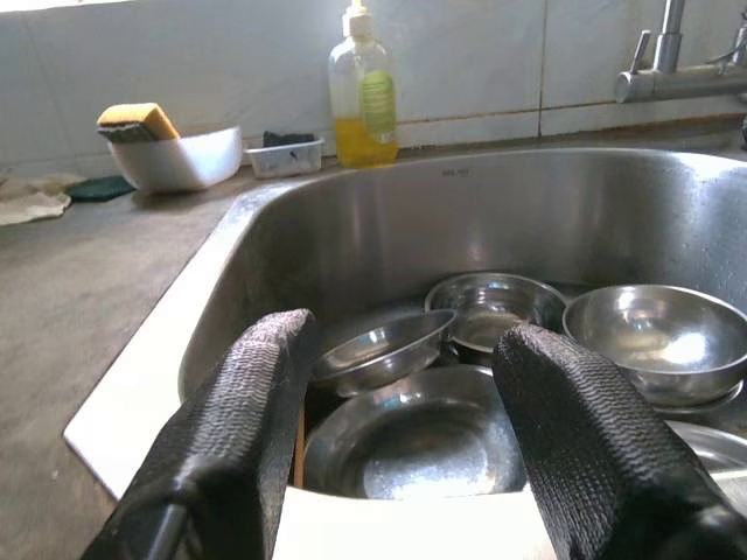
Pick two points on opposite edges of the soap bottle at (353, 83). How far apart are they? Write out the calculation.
Actual span ≈ 6.7 cm
Edge pixels: (331, 86), (392, 80)
Span in pixels = √((392 − 331)² + (86 − 80)²) = 61 px
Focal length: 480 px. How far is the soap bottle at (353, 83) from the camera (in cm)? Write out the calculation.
Depth = focal length × actual span / span in pixels = 480 × 6.7 / 61 = 52.7 cm
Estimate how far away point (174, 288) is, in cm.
27.0
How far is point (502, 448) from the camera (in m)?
0.361
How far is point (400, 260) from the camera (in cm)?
57.0
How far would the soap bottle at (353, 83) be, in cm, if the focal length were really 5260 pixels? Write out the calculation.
Depth = focal length × actual span / span in pixels = 5260 × 6.7 / 61 = 577.7 cm
